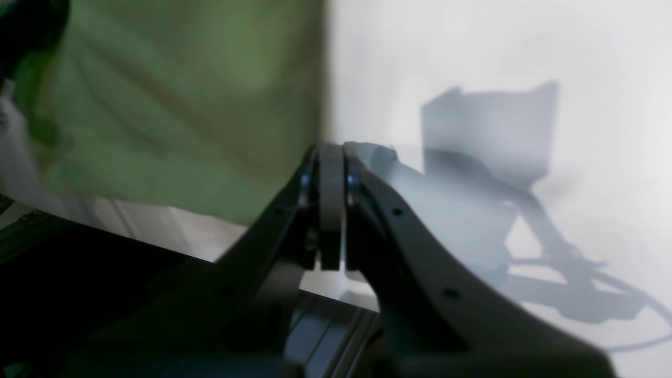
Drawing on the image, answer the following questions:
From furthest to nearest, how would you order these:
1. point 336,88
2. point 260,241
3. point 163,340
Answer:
point 336,88 > point 260,241 > point 163,340

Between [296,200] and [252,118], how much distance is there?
93mm

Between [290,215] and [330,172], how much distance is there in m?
0.023

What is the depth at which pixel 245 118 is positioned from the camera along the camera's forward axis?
0.535ft

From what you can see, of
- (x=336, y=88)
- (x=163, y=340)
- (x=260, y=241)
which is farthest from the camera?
(x=336, y=88)

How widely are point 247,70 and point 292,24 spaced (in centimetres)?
3.6

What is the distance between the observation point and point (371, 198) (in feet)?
0.285

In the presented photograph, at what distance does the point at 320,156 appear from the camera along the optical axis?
10.6 cm

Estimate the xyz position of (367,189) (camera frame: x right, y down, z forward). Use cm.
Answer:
(1.0, 0.0, 9.0)

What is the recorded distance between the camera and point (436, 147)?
126mm

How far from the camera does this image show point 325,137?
148 millimetres

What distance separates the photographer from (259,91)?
5.96 inches

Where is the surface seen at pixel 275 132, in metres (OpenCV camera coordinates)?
(-0.034, -0.031, 0.159)

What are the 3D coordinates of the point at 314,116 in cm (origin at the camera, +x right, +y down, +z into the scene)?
(-1.2, -3.7, 14.5)

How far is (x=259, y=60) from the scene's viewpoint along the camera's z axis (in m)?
0.143

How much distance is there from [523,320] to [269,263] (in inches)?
2.02

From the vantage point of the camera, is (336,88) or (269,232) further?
(336,88)

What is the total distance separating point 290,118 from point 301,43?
0.120ft

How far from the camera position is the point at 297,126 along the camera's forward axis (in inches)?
5.96

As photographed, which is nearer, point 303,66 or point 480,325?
point 480,325

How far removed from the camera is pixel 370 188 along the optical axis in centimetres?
9.0

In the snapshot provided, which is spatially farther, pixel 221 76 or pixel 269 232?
pixel 221 76

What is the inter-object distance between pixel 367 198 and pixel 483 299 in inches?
1.67
